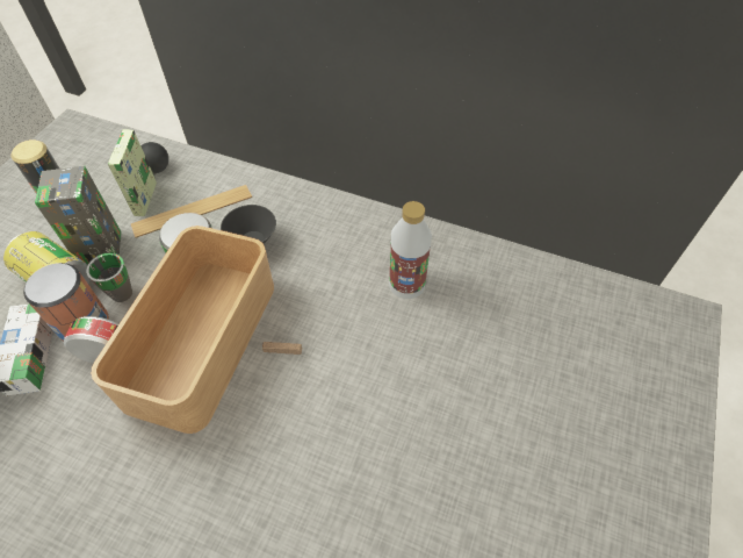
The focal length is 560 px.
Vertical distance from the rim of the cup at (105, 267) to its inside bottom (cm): 6.6 cm
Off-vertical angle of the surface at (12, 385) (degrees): 2°
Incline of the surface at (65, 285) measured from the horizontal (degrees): 1°
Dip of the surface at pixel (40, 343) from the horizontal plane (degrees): 89°
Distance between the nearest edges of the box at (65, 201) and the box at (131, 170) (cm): 3.7 cm
